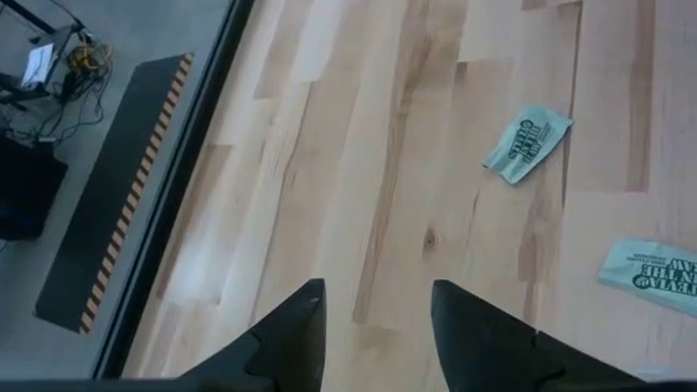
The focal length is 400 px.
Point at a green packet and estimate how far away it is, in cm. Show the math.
Location: (533, 134)
Opposite edges: (503, 177), (550, 110)
Size in the image = √((550 − 503)² + (177 − 110)²) = 82 px
Physical size ≈ 5.9 cm
Depth = focal length × physical size / size in the image = 400 × 5.9 / 82 = 28.8 cm
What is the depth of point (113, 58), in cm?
269.6
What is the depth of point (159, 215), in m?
0.415
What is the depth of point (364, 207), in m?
0.323
